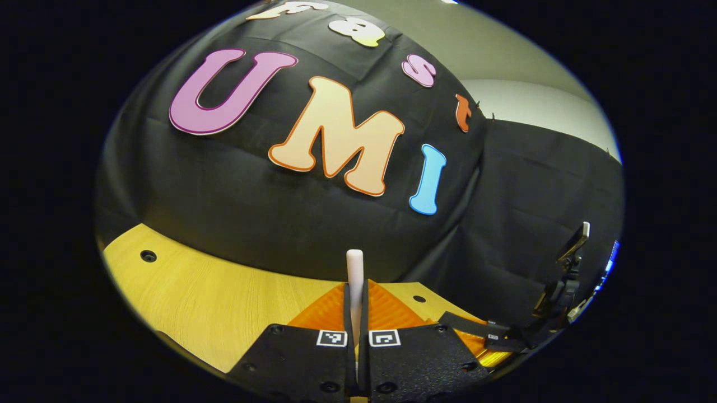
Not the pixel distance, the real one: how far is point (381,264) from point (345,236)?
0.205 metres

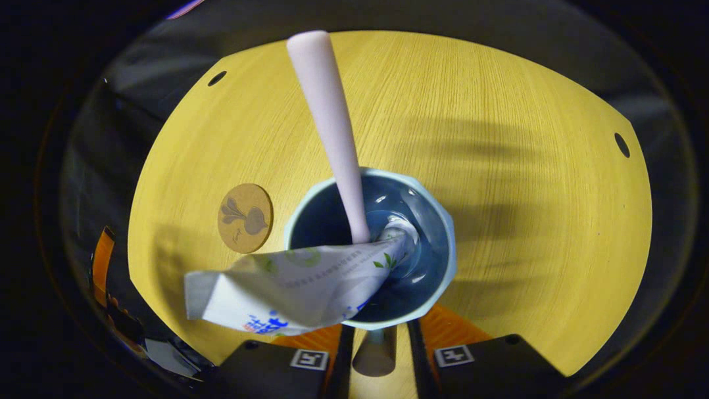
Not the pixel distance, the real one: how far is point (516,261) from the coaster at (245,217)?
0.292 metres

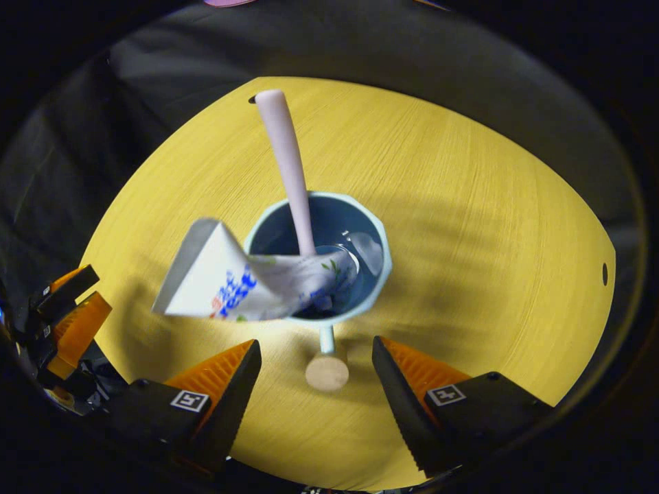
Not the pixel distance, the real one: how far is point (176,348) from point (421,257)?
0.312 metres

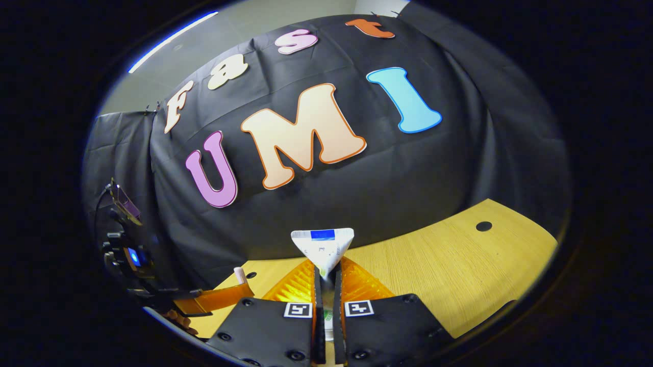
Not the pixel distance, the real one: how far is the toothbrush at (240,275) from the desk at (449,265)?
0.426 metres

